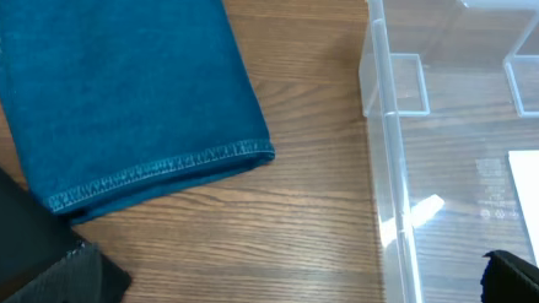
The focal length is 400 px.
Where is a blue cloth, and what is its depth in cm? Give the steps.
Position in the image: (131, 108)
Edge pixels: (3, 107), (232, 35)
Size in pixels = sqrt((232 - 3)^2 + (107 - 35)^2) = 240 px
Physical size: about 22.2 cm
Depth = focal length * physical size / size in pixels = 400 * 22.2 / 240 = 37.0 cm
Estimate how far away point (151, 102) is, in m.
0.359
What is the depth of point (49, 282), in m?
0.075
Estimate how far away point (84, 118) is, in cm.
35.2
